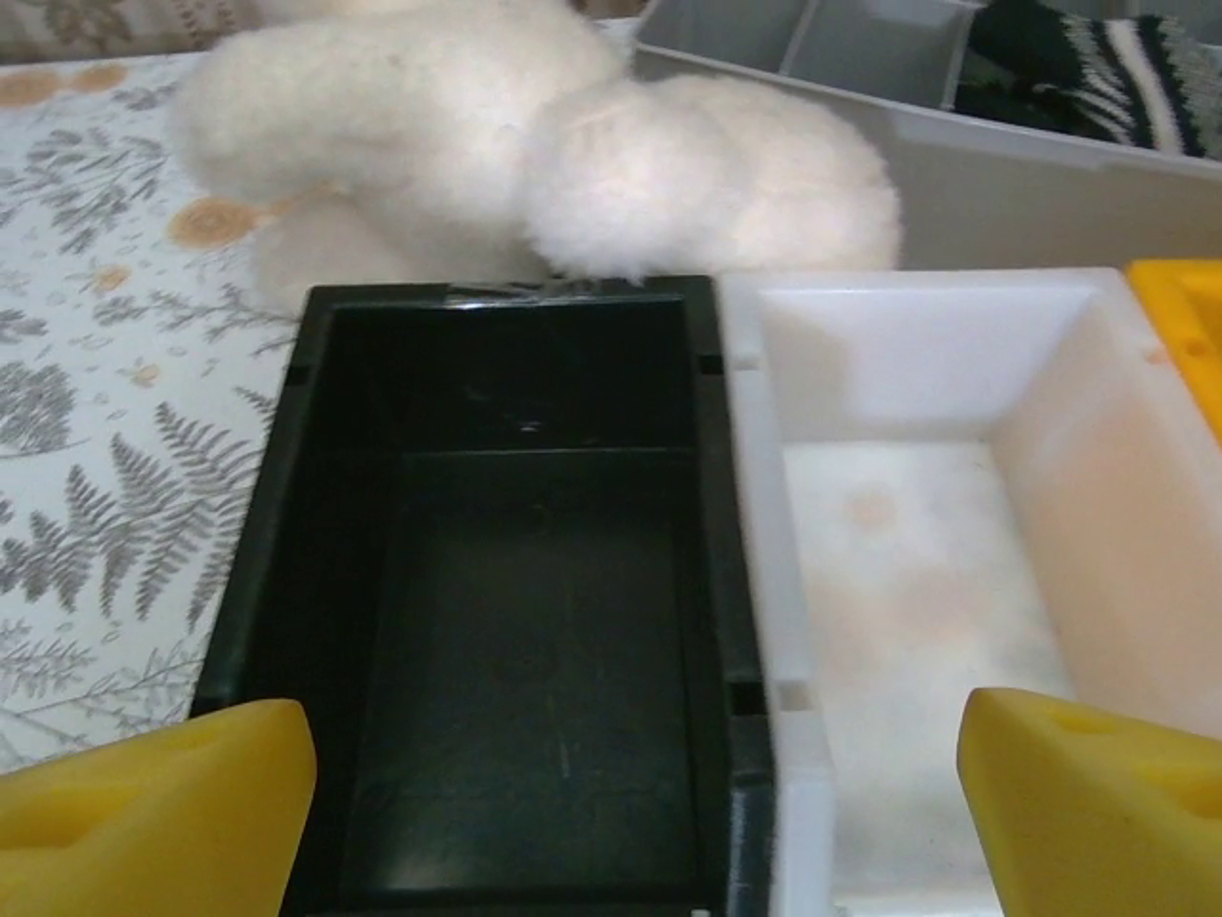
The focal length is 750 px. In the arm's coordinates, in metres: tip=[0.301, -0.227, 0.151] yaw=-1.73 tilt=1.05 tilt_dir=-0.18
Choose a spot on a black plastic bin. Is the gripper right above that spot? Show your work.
Black plastic bin: at (489, 568)
Spot straight below the gripper: (619, 858)
Gap right in the image: about -0.043 m
Gap up in the image: about 0.087 m
Image right, in the arm's axes = (cos(yaw), sin(yaw)) = (cos(-1.73), sin(-1.73)) = (-0.159, -0.987)
Image up, in the arm's axes = (-sin(yaw), cos(yaw)) = (0.987, -0.159)
Move = gap right * image right + gap up * image up = -0.043 * (-0.159, -0.987) + 0.087 * (0.987, -0.159) = (0.093, 0.029) m
Goal = tip + move = (0.301, -0.227) + (0.093, 0.029) = (0.394, -0.198) m
Length of the move = sqrt(0.093^2 + 0.029^2) = 0.097 m
Lined up (within 0.02 m)? 0.097 >= 0.02, so no
